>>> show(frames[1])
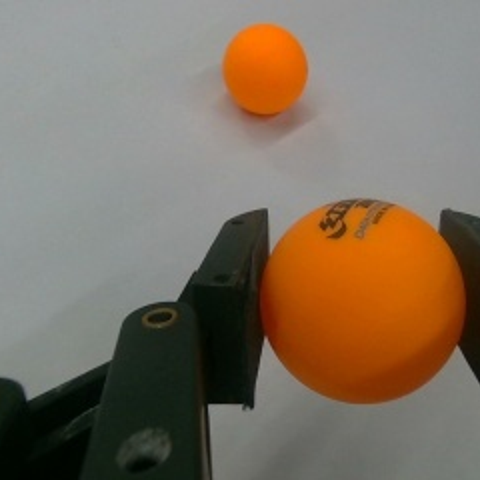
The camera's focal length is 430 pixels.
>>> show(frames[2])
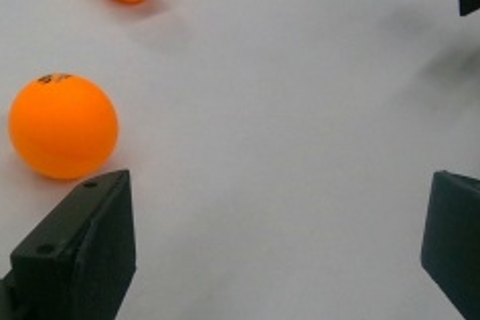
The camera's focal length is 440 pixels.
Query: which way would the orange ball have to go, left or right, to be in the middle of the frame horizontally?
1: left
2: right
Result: 2
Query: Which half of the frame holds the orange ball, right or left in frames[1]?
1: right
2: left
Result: 1
